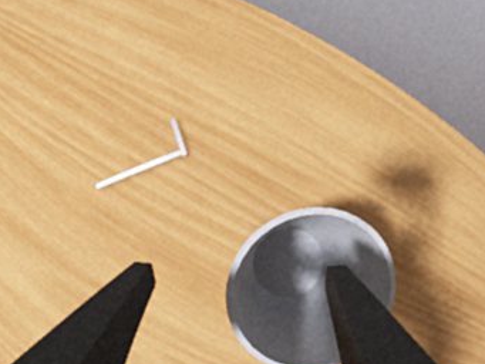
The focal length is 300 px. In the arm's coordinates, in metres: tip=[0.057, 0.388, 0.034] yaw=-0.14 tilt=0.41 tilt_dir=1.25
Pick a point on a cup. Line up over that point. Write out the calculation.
Cup: pixel (296, 285)
Where the gripper would land: (238, 262)
Offset right in the picture ~ 0.043 m
Offset up in the picture ~ -0.035 m
Picture right, in the arm's axes = (cos(yaw), sin(yaw)) = (cos(-0.14), sin(-0.14)) = (0.990, -0.140)
Picture up, in the arm's axes = (-sin(yaw), cos(yaw)) = (0.140, 0.990)
Move = offset right * picture right + offset up * picture up = 0.043 * (0.990, -0.140) + (-0.035) * (0.140, 0.990) = (0.038, -0.041) m
Target = tip + move = (0.057, 0.388) + (0.038, -0.041) = (0.095, 0.347) m
Length of the move = sqrt(0.038**2 + (-0.041)**2) = 0.056 m
Already lined up (within 0.02 m)? 0.056 >= 0.02, so no
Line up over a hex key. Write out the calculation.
Hex key: pixel (152, 162)
Where the gripper would land: (238, 262)
Offset right in the picture ~ -0.068 m
Offset up in the picture ~ 0.058 m
Picture right, in the arm's axes = (cos(yaw), sin(yaw)) = (cos(-0.14), sin(-0.14)) = (0.990, -0.140)
Picture up, in the arm's axes = (-sin(yaw), cos(yaw)) = (0.140, 0.990)
Move = offset right * picture right + offset up * picture up = -0.068 * (0.990, -0.140) + 0.058 * (0.140, 0.990) = (-0.059, 0.067) m
Target = tip + move = (0.057, 0.388) + (-0.059, 0.067) = (-0.002, 0.455) m
Length of the move = sqrt((-0.059)**2 + 0.067**2) = 0.089 m
Already lined up (within 0.02 m)? 0.089 >= 0.02, so no
